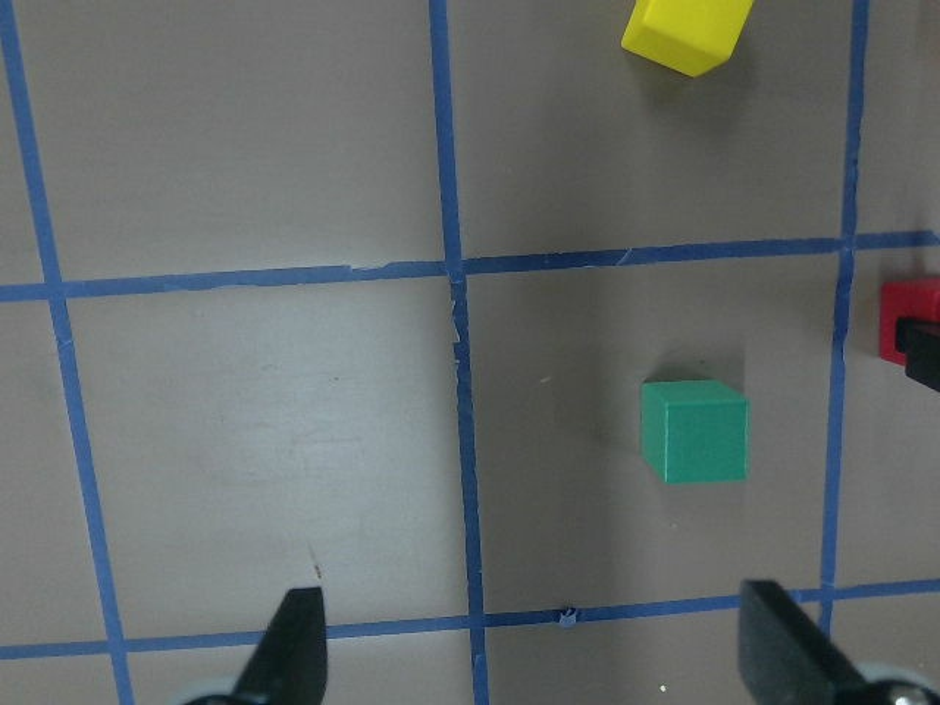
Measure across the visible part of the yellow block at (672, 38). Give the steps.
True span ≈ 6.1 cm
Edges: (623, 38), (738, 38)
Span in the image = 738 - 623 = 115 px
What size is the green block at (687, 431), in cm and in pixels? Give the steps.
True span ≈ 6.3 cm
Edges: (642, 431), (748, 431)
Span in the image = 748 - 642 = 106 px
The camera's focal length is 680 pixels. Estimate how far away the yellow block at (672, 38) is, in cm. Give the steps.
Depth = focal length × true span / span in the image = 680 × 6.1 / 115 = 36.1 cm
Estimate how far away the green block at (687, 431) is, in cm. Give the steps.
Depth = focal length × true span / span in the image = 680 × 6.3 / 106 = 40.4 cm
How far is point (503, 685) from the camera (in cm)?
47.3
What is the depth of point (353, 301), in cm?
41.6
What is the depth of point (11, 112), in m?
0.386
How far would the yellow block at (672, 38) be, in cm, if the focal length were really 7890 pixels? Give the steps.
Depth = focal length × true span / span in the image = 7890 × 6.1 / 115 = 418.5 cm
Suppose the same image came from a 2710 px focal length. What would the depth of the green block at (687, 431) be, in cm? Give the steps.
Depth = focal length × true span / span in the image = 2710 × 6.3 / 106 = 161.1 cm
